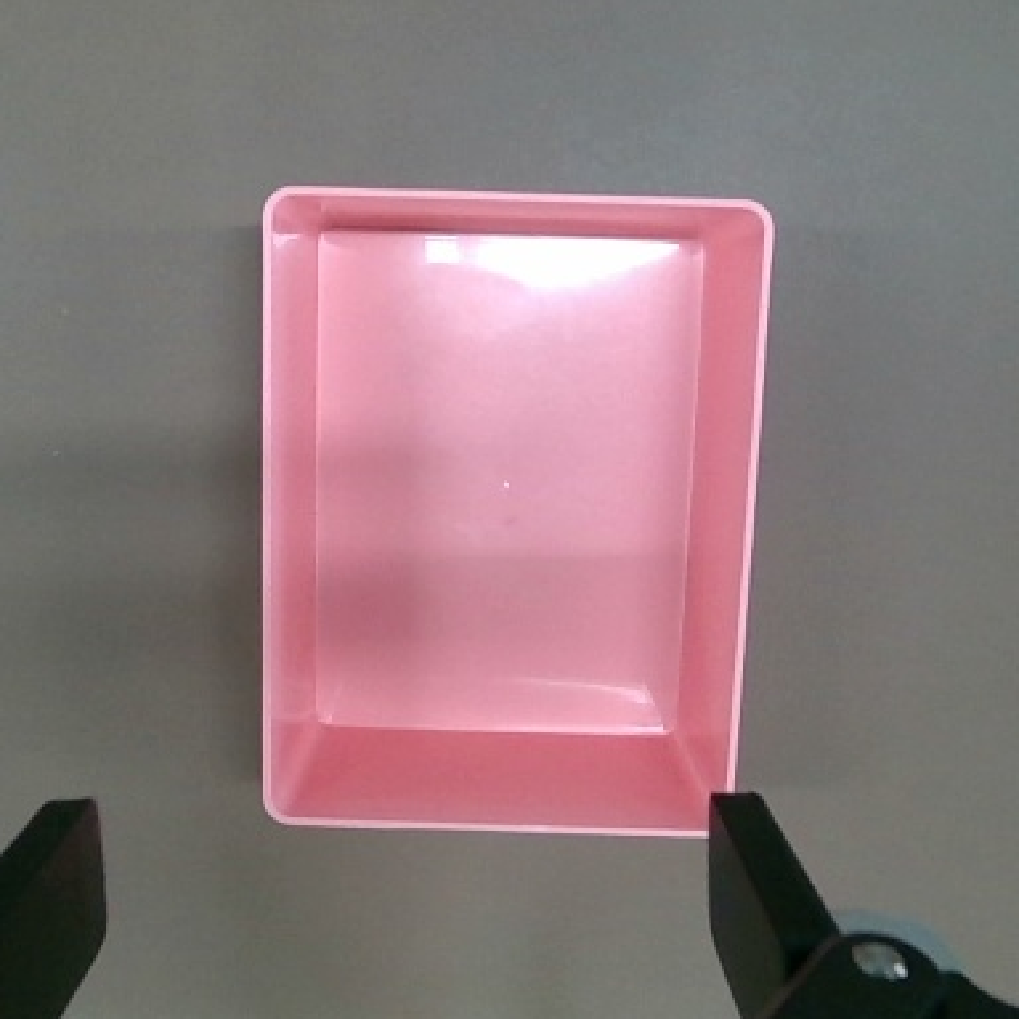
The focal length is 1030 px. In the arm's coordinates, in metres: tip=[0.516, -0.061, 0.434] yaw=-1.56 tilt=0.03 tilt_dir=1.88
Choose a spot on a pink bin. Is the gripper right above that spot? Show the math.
Pink bin: pixel (516, 380)
Where the gripper would land: (472, 447)
Gap right in the picture ~ 0.025 m
Gap up in the picture ~ 0.039 m
Picture right, in the arm's axes = (cos(yaw), sin(yaw)) = (cos(-1.56), sin(-1.56)) = (0.011, -1.000)
Picture up, in the arm's axes = (-sin(yaw), cos(yaw)) = (1.000, 0.011)
Move = gap right * picture right + gap up * picture up = 0.025 * (0.011, -1.000) + 0.039 * (1.000, 0.011) = (0.039, -0.025) m
Target = tip + move = (0.516, -0.061) + (0.039, -0.025) = (0.555, -0.086) m
Distance to move = sqrt(0.039**2 + (-0.025)**2) = 0.046 m
Lined up (within 0.02 m)? 0.046 >= 0.02, so no
